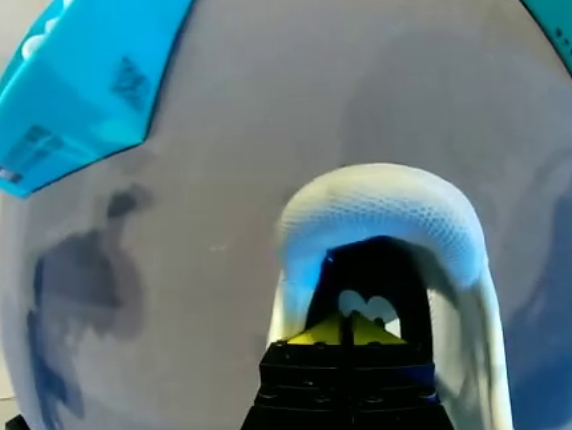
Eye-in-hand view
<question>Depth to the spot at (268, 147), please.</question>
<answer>approx. 19.2 cm</answer>
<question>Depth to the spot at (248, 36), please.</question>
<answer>approx. 22.8 cm</answer>
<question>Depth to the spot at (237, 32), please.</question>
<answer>approx. 23.4 cm</answer>
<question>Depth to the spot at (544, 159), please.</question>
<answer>approx. 13.3 cm</answer>
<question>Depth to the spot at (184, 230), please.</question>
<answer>approx. 19.7 cm</answer>
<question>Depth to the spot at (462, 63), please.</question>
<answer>approx. 16.6 cm</answer>
